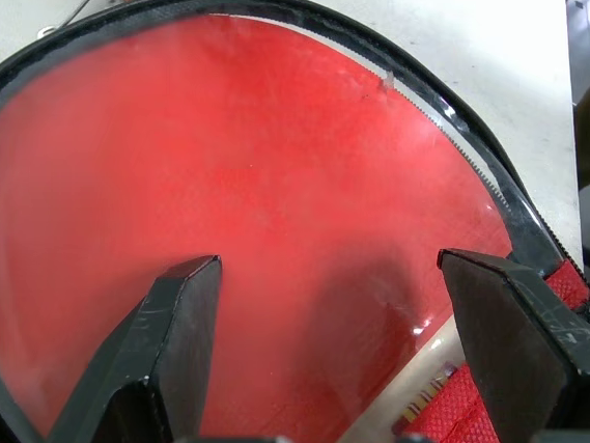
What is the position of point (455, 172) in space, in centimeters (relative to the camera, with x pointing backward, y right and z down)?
(-14.3, 5.6, -1.7)

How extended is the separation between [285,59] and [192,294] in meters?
0.102

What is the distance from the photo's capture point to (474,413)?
0.100 metres

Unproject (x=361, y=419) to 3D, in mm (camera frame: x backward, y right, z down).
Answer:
(-101, 17, 49)

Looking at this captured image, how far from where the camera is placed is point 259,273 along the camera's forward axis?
0.365 feet

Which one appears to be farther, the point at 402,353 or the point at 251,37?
the point at 251,37

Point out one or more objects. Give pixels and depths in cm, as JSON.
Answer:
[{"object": "wooden handle", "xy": [427, 375], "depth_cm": 10.7}, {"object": "table tennis paddle", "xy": [236, 176], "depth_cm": 12.2}]

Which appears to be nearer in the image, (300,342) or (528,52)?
(300,342)

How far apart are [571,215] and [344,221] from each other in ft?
0.365

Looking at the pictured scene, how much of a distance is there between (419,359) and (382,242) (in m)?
0.035

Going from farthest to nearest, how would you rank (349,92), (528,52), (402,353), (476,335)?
(528,52) > (349,92) > (402,353) > (476,335)

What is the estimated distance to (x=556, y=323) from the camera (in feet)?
0.216

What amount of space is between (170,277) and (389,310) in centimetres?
6.2

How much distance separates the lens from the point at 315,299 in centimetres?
11.1

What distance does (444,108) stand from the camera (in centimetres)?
15.7

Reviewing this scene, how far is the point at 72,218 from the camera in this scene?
0.103 m

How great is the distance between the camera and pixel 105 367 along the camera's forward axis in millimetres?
61

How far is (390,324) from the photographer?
11.3 cm
